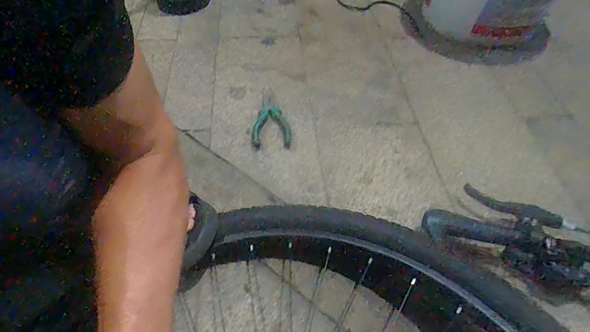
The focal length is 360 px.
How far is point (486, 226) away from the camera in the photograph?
1.757 feet

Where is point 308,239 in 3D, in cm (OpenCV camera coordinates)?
(1.7, 10.2, 50.6)

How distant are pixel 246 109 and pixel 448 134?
387 mm

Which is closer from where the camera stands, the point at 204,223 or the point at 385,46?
the point at 204,223

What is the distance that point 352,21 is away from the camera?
33.59 inches

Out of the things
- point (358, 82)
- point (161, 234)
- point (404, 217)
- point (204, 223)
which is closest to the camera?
point (161, 234)

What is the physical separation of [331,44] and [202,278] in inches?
24.70

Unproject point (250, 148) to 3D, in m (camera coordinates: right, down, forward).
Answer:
(-0.082, -0.032, 0.639)

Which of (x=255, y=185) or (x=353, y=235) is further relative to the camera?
(x=255, y=185)

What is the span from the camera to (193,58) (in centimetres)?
81.7

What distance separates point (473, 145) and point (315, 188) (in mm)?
318

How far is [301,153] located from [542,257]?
1.213 ft

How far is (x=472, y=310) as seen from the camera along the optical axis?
17.40 inches

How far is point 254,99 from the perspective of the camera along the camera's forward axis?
28.04 inches

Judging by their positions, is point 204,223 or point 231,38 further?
point 231,38

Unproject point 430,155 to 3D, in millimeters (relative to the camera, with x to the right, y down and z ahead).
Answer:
(236, -19, 661)

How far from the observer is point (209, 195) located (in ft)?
1.932

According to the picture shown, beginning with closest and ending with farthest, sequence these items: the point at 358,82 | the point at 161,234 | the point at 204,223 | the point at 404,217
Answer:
1. the point at 161,234
2. the point at 204,223
3. the point at 404,217
4. the point at 358,82

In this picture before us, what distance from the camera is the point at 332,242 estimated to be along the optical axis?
501 mm

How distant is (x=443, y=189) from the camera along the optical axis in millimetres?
618

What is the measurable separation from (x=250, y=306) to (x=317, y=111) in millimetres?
379

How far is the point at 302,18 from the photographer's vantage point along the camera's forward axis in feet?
2.954

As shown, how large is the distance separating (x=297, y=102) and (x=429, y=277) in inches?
15.18
